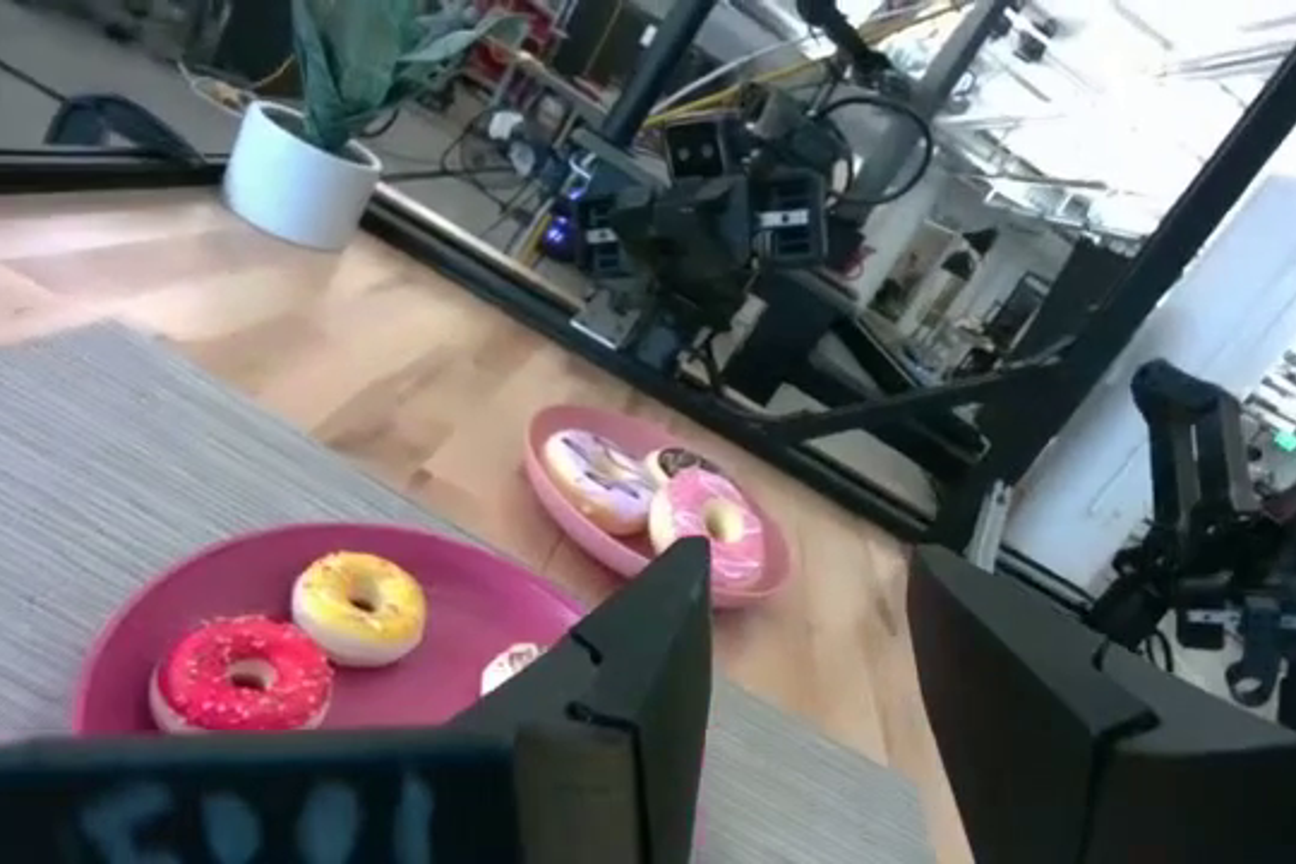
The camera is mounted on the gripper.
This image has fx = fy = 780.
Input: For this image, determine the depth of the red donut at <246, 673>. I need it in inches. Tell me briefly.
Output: The red donut at <246, 673> appears at a camera distance of 8.9 inches.
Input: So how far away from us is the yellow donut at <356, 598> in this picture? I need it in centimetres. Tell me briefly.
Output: The yellow donut at <356, 598> appears at a camera distance of 26.4 centimetres.
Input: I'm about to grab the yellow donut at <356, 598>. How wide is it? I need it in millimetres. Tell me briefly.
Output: The yellow donut at <356, 598> measures 43 millimetres across.
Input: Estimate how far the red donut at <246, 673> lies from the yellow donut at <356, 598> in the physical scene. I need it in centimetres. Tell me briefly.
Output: Going straight from the yellow donut at <356, 598> to the red donut at <246, 673> covers 4.3 centimetres.
